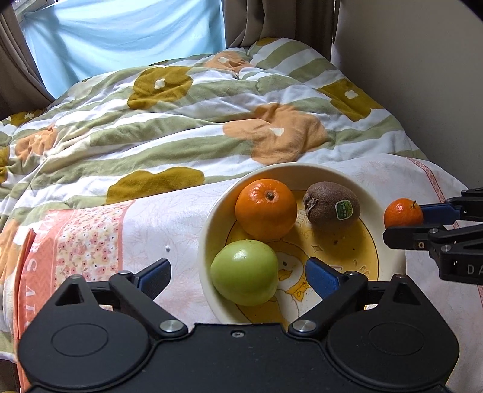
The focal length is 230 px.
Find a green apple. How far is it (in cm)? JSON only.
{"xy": [244, 277], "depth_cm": 15.4}
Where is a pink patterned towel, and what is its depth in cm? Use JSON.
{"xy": [75, 242], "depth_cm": 22.7}
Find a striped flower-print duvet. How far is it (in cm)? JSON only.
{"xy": [181, 121], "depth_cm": 60.8}
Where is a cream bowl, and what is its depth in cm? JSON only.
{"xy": [208, 230], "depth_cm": 19.8}
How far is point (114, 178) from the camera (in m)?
0.534
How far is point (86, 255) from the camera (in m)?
0.219
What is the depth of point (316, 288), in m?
0.118
